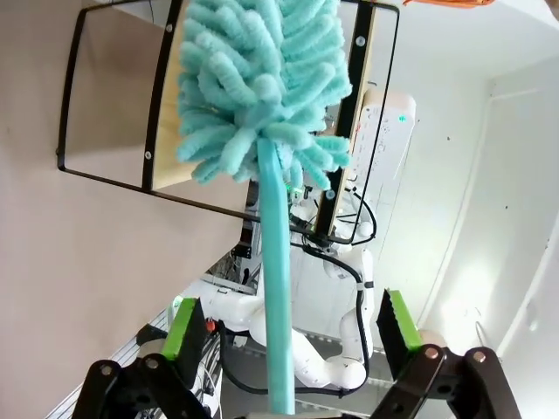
Q1. quick check: pixel x=496, y=89 or pixel x=406, y=230 closer to cam?
A1. Pixel x=496, y=89.

Q2. How much distance lies between pixel x=379, y=283 and pixel x=492, y=186, point to point? Write numbers in words.
A2. One hundred ninety-four centimetres.

Q3. How far from the camera would you say pixel x=91, y=211 is? Write numbers in words.
A3. Forty-two centimetres.

Q4. Pixel x=492, y=186 is less than 100 centimetres from camera, true? Return a boolean.
A4. False

